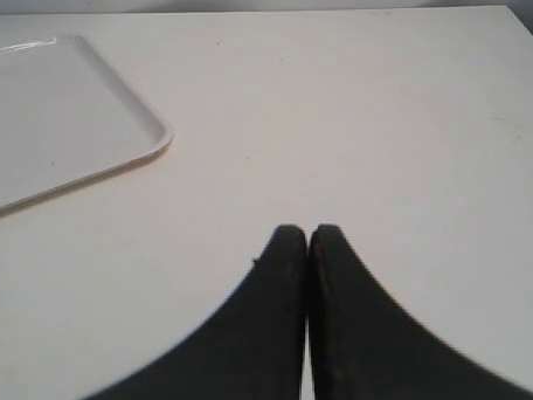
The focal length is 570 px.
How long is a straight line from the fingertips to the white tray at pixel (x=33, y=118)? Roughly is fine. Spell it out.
forty-four centimetres
